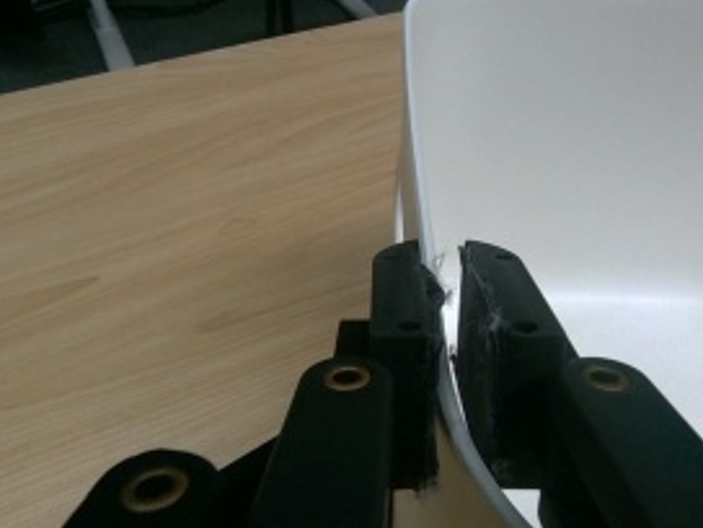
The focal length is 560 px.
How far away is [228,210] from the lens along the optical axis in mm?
320

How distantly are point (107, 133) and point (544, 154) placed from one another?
0.277 metres

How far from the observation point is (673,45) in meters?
0.203

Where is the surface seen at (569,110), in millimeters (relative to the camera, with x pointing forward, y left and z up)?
(219, -88, 61)

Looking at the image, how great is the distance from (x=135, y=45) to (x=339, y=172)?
1.601m

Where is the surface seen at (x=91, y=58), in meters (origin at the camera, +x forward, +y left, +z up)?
(1.668, 0.741, 0.589)

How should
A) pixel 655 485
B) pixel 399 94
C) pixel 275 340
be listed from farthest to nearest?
pixel 399 94 → pixel 275 340 → pixel 655 485

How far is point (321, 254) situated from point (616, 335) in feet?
0.491

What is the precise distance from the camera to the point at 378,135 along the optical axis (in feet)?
1.215

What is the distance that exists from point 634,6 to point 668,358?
0.481 ft

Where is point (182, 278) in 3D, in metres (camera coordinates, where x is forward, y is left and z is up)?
(0.287, 0.084, -0.007)

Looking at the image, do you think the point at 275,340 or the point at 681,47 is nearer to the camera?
the point at 681,47

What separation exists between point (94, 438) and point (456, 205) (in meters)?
0.174

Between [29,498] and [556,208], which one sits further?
[556,208]

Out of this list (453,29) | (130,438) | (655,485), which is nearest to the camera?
(655,485)

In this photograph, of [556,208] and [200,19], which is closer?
[556,208]

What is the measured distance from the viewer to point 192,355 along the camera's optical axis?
25.5cm

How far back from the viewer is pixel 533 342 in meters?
0.076

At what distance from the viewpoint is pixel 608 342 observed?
0.243 metres

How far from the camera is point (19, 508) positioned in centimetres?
21.1

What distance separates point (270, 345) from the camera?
259 millimetres

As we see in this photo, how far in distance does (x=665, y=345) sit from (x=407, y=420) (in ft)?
0.695

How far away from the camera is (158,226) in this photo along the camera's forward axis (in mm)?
312
